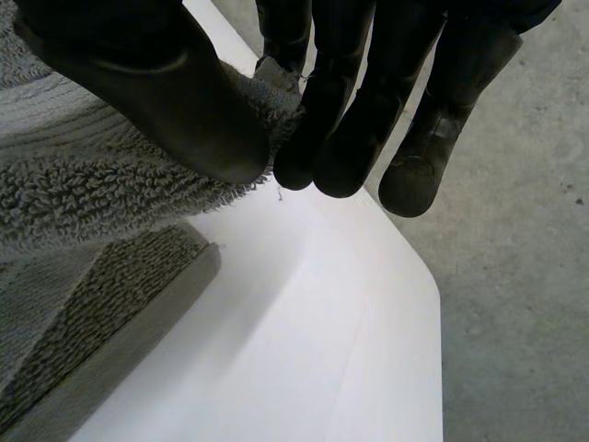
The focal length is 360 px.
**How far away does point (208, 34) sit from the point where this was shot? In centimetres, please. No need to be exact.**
46

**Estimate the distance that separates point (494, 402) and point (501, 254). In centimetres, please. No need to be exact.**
28

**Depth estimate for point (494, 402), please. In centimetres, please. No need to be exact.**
61

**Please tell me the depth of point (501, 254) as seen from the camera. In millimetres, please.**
518

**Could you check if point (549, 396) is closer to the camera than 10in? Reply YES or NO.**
NO.

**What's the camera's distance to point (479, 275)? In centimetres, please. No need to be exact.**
54

